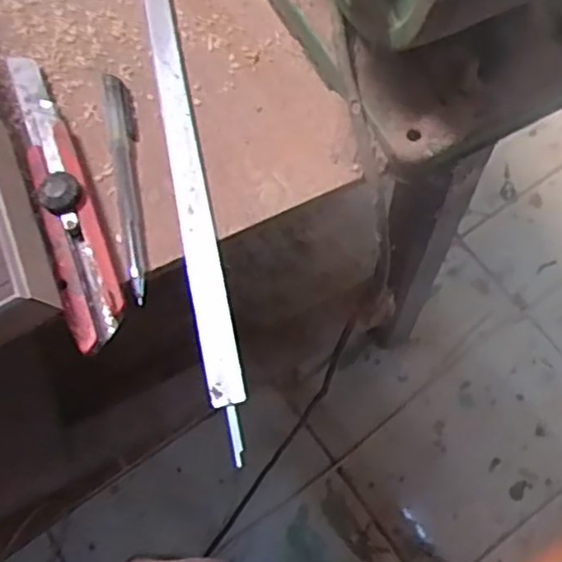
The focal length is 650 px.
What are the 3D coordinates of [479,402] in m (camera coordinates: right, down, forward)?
(0.315, 0.193, 1.035)

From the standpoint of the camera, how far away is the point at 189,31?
15.96 inches

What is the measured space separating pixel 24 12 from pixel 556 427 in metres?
0.931

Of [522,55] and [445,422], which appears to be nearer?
[522,55]

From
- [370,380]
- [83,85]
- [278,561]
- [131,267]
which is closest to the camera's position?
[131,267]

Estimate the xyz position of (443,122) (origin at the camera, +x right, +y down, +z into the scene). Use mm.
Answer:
(88, -85, 348)

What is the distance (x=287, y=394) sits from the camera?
1.007m

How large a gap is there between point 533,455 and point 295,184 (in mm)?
807

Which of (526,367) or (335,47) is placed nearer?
(335,47)

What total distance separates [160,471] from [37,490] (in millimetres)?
206

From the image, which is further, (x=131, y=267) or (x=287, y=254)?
(x=287, y=254)

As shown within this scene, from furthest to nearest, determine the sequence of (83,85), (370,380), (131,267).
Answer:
(370,380) → (83,85) → (131,267)

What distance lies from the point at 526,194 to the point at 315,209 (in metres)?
0.380

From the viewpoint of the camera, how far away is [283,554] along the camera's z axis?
953 millimetres

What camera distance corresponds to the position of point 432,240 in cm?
69.7

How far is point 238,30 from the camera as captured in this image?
40.7cm

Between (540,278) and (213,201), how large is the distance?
2.861 feet

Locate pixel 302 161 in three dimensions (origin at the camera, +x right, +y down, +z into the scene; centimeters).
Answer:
(1.2, -6.8, 37.0)

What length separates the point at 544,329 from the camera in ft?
3.495

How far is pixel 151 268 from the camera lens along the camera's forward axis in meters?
0.351

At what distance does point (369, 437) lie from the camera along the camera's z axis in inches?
39.73

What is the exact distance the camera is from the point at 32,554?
956 millimetres

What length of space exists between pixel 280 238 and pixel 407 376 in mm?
306
